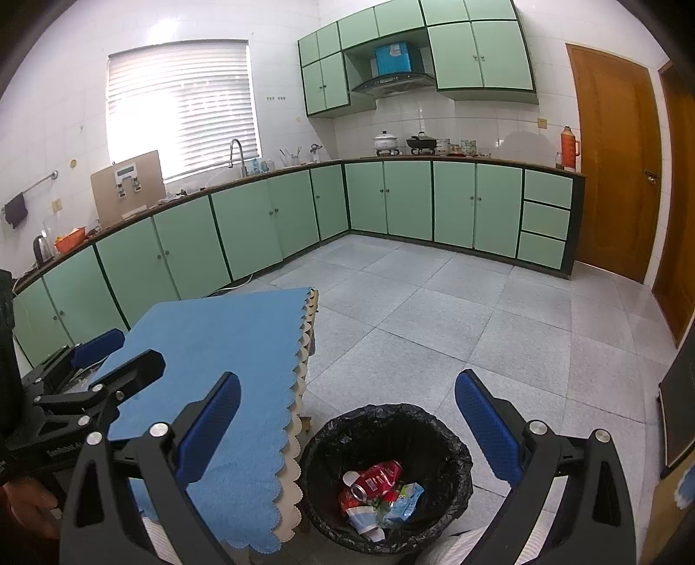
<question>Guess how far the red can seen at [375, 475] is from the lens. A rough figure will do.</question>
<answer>Somewhere near 564 millimetres.</answer>
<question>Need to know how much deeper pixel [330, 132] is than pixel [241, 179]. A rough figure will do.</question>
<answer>Estimated 1094 millimetres.</answer>
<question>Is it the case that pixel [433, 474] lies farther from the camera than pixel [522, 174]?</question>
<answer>nope</answer>
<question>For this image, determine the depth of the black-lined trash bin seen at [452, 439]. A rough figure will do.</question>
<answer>That's 463 millimetres.</answer>
